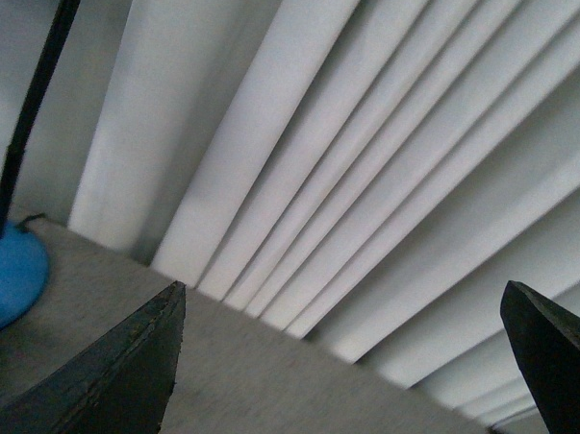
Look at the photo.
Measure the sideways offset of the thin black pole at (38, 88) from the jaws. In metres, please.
0.194 m to the left
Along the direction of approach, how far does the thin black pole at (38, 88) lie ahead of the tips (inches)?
7.5 in
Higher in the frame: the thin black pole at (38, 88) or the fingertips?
the thin black pole at (38, 88)
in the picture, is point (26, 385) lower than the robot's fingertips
yes
